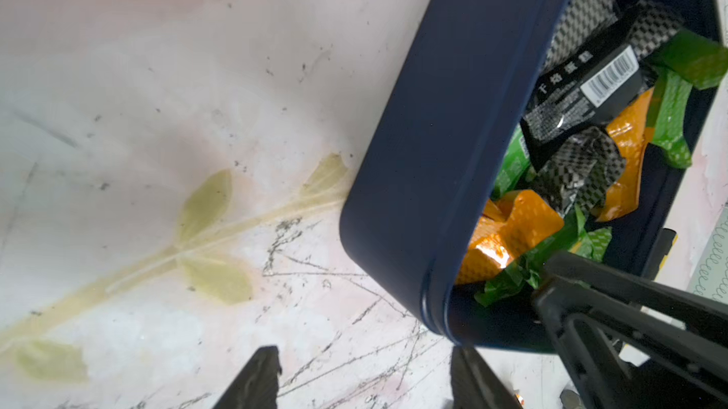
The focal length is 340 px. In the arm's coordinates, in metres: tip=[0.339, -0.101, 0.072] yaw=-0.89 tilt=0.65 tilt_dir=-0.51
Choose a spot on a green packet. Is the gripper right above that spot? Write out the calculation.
Green packet: pixel (516, 162)
Going straight down, the gripper lands at: (286, 276)
Offset right in the picture ≈ 0.114 m
Offset up in the picture ≈ 0.035 m
Picture right, in the arm's axes = (cos(yaw), sin(yaw)) = (cos(-0.89), sin(-0.89)) = (0.629, -0.777)
Picture up, in the arm's axes = (-sin(yaw), cos(yaw)) = (0.777, 0.629)
Move = offset right * picture right + offset up * picture up = 0.114 * (0.629, -0.777) + 0.035 * (0.777, 0.629) = (0.099, -0.067) m
New position = tip + move = (0.339, -0.101) + (0.099, -0.067) = (0.438, -0.168) m
Distance to move = sqrt(0.099^2 + (-0.067)^2) = 0.120 m
Lined up (within 0.02 m)? 0.120 >= 0.02, so no
